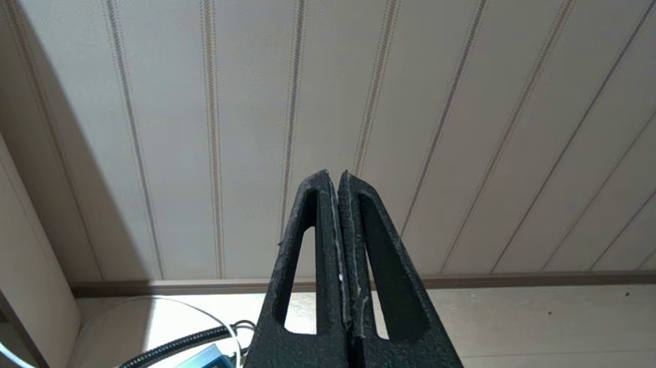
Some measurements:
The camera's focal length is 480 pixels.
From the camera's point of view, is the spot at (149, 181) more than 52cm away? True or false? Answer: true
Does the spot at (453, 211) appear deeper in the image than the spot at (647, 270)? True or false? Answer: false
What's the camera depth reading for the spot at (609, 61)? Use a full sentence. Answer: From the look of it, the spot at (609, 61) is 82.0cm from the camera.
